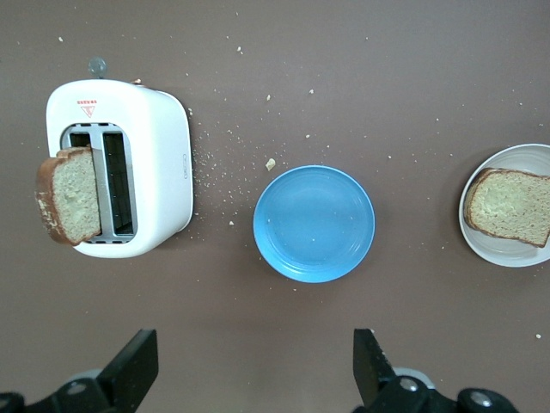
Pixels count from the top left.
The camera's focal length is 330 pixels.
Q1. Using the camera axes x forward, y left, z up, what are the x, y, z coordinates of the slice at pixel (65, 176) in inches?
A1. [14.1, 9.1, 1.4]

Q2. How is the toaster positioned relative to the camera? Give its x, y, z in inches, where the axes are x forward, y left, z up.
A2. [15.4, 6.7, 3.9]

